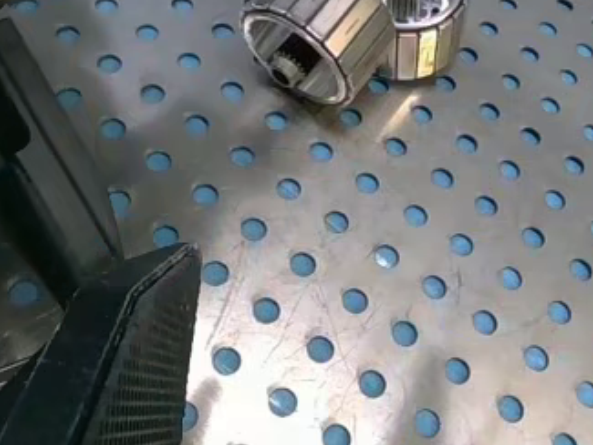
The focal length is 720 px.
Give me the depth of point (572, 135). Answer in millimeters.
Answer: Close to 211 mm.
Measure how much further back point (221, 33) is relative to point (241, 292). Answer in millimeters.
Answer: About 35 mm further away.
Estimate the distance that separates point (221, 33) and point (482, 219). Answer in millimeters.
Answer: 91 mm
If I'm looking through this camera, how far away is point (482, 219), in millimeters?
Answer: Depth: 194 mm.
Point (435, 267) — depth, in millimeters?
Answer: Its depth is about 185 mm.
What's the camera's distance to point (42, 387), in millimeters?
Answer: It's about 67 mm away.
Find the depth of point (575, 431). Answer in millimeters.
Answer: It's about 171 mm away.
